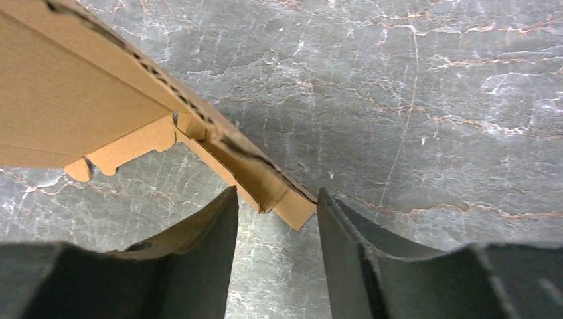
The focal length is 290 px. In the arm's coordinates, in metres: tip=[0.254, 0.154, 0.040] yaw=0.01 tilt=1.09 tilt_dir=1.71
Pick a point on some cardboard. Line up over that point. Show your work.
Cardboard: at (90, 100)
Spot straight below the gripper: (287, 196)
Error right in the picture ≈ -0.098 m
Error up in the picture ≈ 0.050 m
Picture right, in the arm's axes = (cos(yaw), sin(yaw)) = (cos(0.01), sin(0.01)) = (1.000, 0.010)
Picture up, in the arm's axes = (-sin(yaw), cos(yaw)) = (-0.010, 1.000)
Move = error right * picture right + error up * picture up = -0.098 * (1.000, 0.010) + 0.050 * (-0.010, 1.000) = (-0.099, 0.049) m
Target = tip + move = (0.254, 0.154) + (-0.099, 0.049) = (0.155, 0.203) m
Distance to move = sqrt((-0.099)^2 + 0.049^2) = 0.110 m
Lined up already (within 0.02 m)? 0.110 >= 0.02, so no
